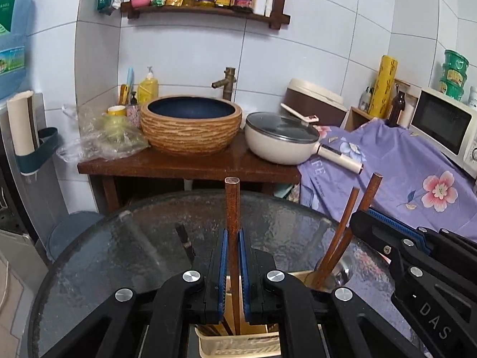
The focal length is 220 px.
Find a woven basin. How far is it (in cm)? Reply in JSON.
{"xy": [188, 126], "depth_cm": 63.9}
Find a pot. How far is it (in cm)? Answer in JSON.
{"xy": [277, 139], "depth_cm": 69.3}
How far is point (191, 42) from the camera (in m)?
0.86
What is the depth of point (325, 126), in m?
0.89
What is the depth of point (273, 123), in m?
0.78
